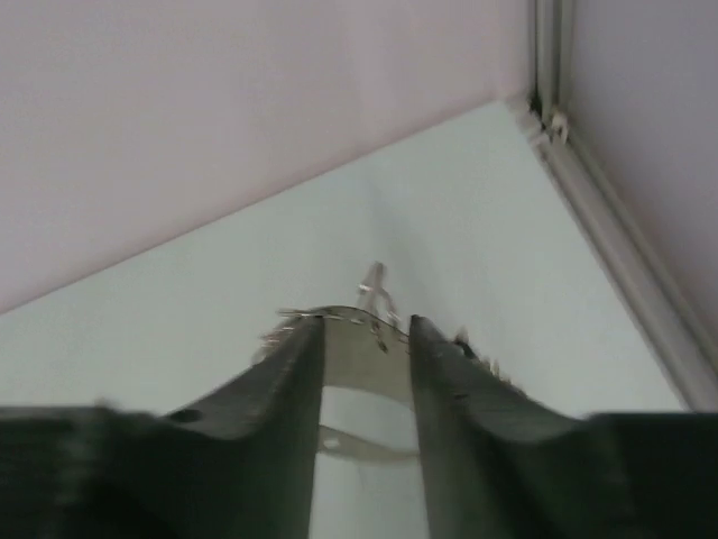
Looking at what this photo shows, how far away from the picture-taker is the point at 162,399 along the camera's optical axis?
0.487 metres

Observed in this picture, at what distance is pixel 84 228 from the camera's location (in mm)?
544

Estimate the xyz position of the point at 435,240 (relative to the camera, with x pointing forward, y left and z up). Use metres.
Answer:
(0.464, -0.074, 0.028)

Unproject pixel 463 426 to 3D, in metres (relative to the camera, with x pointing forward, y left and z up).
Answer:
(0.068, -0.015, -0.022)

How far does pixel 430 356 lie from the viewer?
0.107 metres

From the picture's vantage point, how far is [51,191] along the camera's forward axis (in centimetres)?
49.3

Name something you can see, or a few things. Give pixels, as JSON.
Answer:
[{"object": "keyring", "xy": [366, 357]}]

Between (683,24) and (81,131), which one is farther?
(81,131)

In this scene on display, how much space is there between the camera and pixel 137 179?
505mm

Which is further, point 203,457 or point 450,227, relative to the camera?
point 450,227

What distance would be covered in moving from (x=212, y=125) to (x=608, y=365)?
0.412 m

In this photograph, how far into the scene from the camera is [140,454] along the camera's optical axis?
3.5cm

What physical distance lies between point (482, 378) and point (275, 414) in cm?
4.1

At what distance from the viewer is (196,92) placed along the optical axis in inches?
17.35

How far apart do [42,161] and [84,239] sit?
12.0 cm

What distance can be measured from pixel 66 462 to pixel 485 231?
443 mm

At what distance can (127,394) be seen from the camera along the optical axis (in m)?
0.504

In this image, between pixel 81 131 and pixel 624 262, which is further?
pixel 81 131
